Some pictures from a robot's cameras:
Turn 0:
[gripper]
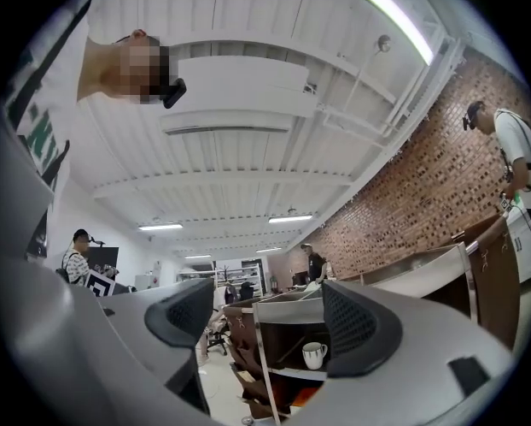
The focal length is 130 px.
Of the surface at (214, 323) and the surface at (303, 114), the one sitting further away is the surface at (214, 323).
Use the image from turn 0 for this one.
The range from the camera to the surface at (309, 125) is 1.59 m.
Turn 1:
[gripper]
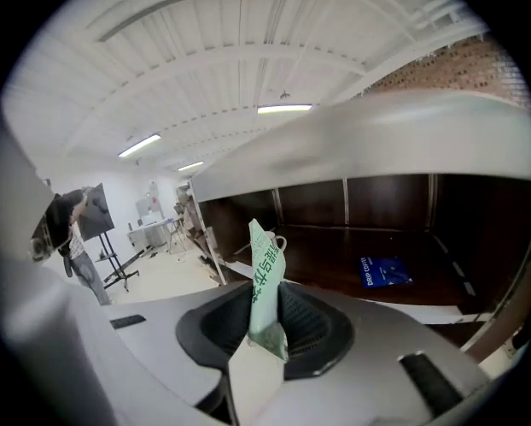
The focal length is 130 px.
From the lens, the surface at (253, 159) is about 0.18 m away.
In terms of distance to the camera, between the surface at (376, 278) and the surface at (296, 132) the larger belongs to the surface at (376, 278).
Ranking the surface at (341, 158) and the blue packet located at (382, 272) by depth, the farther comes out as the blue packet located at (382, 272).
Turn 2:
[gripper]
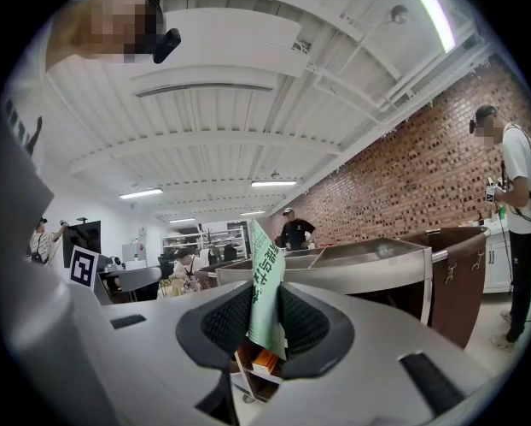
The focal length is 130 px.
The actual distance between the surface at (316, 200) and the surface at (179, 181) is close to 3.83 m.
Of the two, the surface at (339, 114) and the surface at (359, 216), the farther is the surface at (359, 216).
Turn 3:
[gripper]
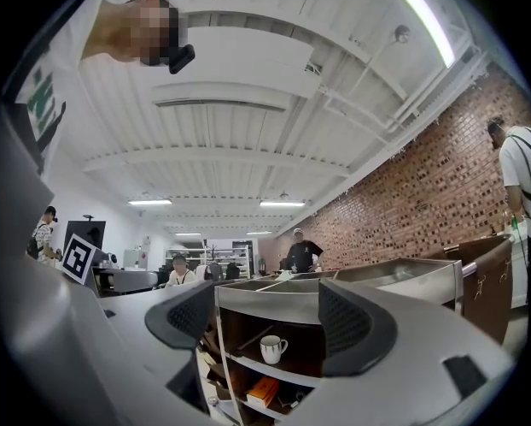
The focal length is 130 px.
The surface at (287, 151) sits 2.18 m from the camera.
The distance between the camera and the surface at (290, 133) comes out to 1.80 m.
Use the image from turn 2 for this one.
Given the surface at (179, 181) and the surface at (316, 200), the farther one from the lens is the surface at (316, 200).
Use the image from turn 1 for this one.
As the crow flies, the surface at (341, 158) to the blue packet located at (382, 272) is 0.30 m.
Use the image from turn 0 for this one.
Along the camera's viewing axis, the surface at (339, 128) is 1.31 m out.
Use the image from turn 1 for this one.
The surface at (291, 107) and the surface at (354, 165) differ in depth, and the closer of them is the surface at (354, 165).
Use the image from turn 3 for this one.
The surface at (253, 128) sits 1.67 m from the camera.
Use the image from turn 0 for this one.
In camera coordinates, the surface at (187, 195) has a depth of 2.46 m.
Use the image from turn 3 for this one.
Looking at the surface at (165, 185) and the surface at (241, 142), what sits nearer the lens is the surface at (241, 142).
